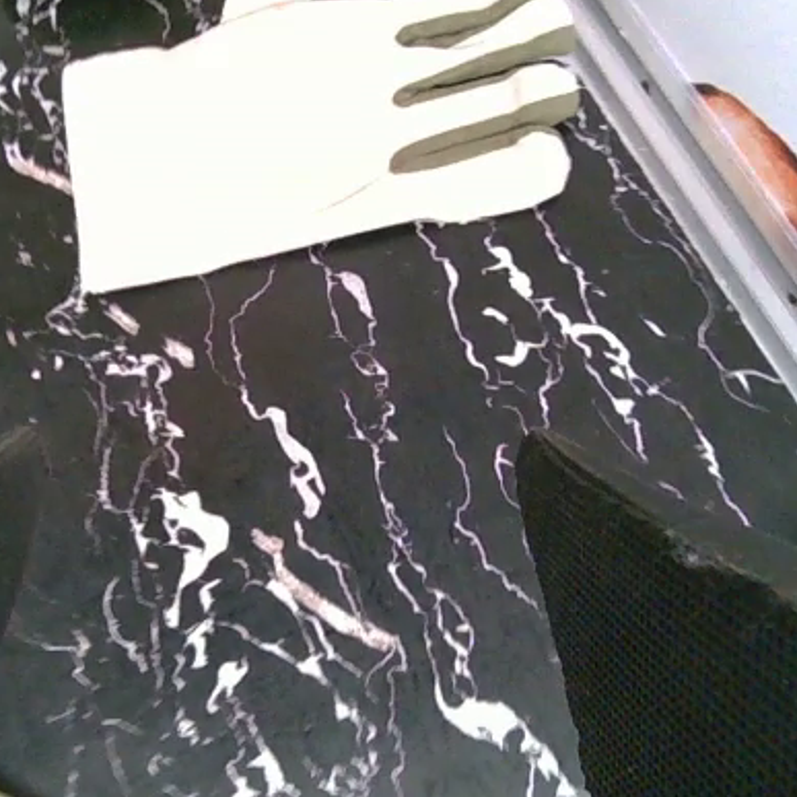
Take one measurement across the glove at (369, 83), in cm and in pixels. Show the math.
Actual size ≈ 25.7 cm
Endpoints: (68, 143), (571, 44)
Size in pixels = sqrt((571 - 68)^2 + (143 - 44)^2) = 513 px
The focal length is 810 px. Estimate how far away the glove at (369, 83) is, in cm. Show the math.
Distance = focal length * actual size / size in pixels = 810 * 25.7 / 513 = 40.6 cm
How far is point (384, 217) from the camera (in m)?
0.38
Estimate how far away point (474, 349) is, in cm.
36.5
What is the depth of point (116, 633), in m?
0.34
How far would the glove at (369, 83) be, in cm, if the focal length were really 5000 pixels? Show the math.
Distance = focal length * actual size / size in pixels = 5000 * 25.7 / 513 = 250.5 cm
